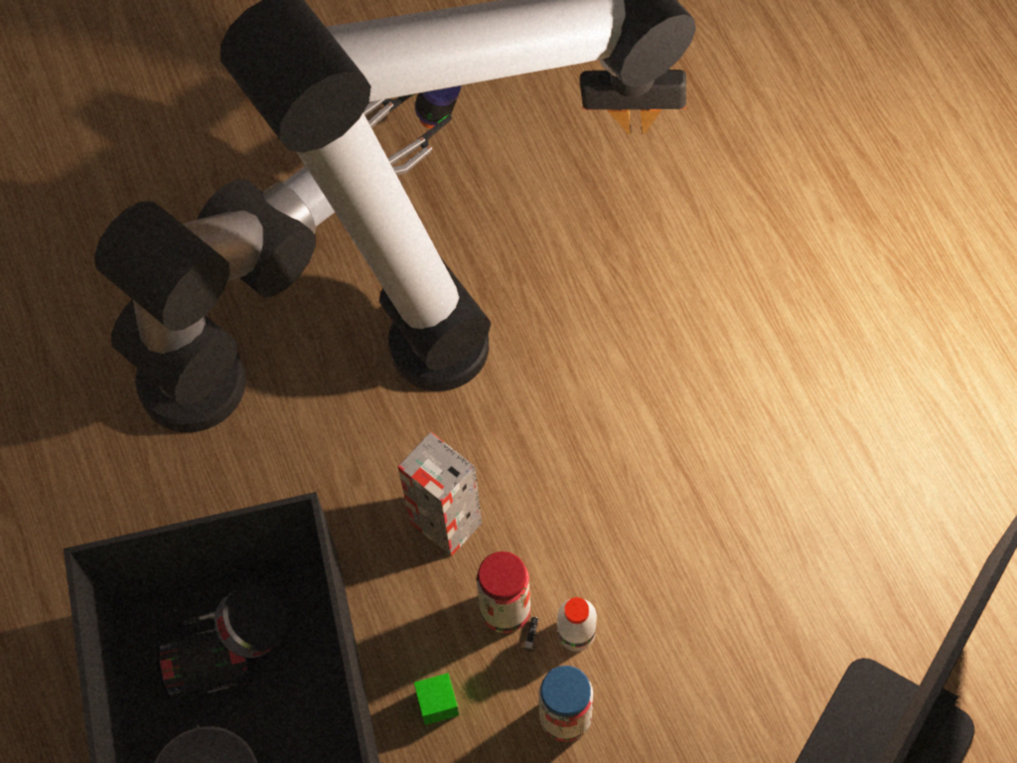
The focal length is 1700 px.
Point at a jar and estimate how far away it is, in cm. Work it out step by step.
Location: (504, 591)
Edge pixels: (478, 593), (529, 590)
Apparent size = √((529 - 478)² + (593 - 590)²) = 51 px
Physical size ≈ 6.1 cm
Depth = focal length · physical size / apparent size = 1700 · 6.1 / 51 = 203.3 cm
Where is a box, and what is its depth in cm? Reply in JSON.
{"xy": [441, 493], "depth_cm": 202.6}
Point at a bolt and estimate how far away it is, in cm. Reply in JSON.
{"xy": [530, 636], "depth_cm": 213.6}
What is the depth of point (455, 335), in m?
2.187
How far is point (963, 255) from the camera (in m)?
2.364
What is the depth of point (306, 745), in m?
2.094
